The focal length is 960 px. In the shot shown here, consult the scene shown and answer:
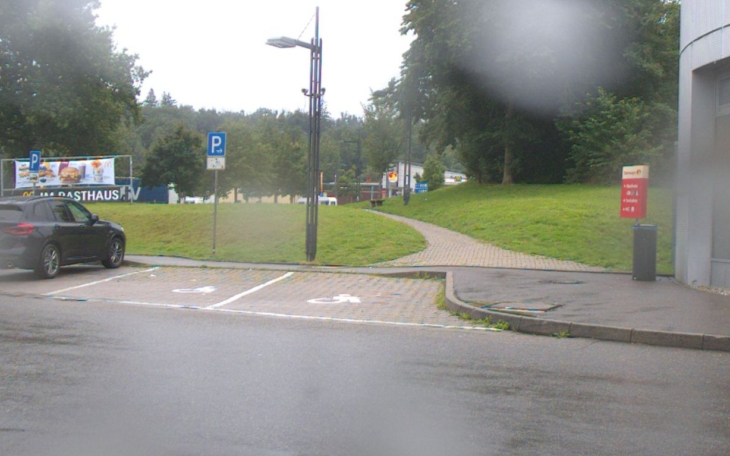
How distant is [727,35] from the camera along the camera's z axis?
15.3 meters

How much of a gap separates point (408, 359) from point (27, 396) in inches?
142

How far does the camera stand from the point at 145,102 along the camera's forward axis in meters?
55.8

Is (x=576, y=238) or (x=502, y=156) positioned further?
(x=502, y=156)

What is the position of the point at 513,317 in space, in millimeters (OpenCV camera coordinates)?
(1871, 1067, 12077)

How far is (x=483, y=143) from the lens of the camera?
160 ft

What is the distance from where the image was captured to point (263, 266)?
2226 centimetres

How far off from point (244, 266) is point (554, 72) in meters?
22.9

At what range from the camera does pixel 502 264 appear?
20.2m

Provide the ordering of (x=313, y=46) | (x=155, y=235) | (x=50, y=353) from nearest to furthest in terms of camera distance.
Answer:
(x=50, y=353) < (x=313, y=46) < (x=155, y=235)

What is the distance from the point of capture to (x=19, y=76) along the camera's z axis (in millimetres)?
56795

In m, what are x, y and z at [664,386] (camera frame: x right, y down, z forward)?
(2.53, 1.28, 8.09)

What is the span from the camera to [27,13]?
181 ft

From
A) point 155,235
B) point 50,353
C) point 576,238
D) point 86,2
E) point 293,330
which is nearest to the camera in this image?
point 50,353

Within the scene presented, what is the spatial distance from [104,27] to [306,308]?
53.2m

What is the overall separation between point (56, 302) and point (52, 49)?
37777 millimetres

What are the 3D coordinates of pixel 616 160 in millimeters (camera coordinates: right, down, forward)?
(10521, -2673, 39829)

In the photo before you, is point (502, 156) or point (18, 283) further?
point (502, 156)

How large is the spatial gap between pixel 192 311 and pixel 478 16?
32.4 m

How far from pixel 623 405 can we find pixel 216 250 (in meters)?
18.8

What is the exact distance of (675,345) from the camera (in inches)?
407

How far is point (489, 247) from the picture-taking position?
2482 cm
